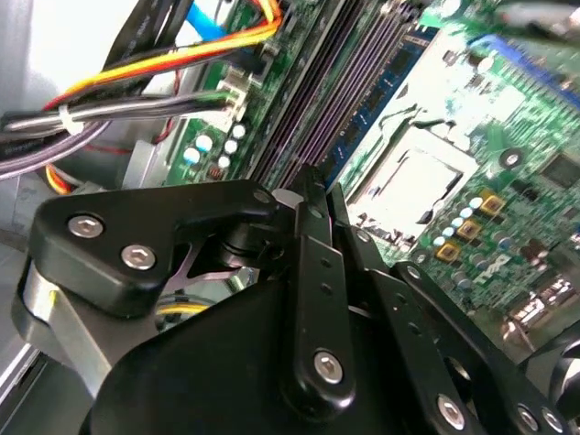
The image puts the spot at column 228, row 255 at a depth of 11.2 centimeters.
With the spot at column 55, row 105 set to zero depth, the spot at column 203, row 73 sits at 5.0 centimeters.
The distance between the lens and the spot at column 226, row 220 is 10.4 centimeters.
